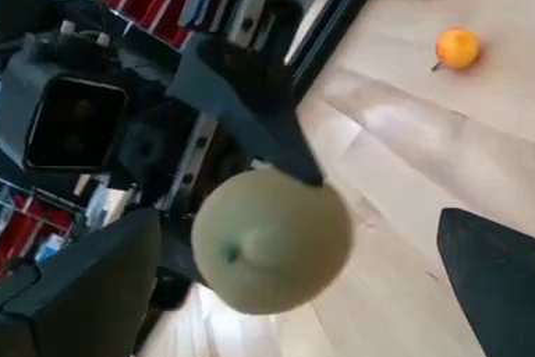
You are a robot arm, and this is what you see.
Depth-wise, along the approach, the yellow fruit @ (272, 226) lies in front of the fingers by 0.03 meters.
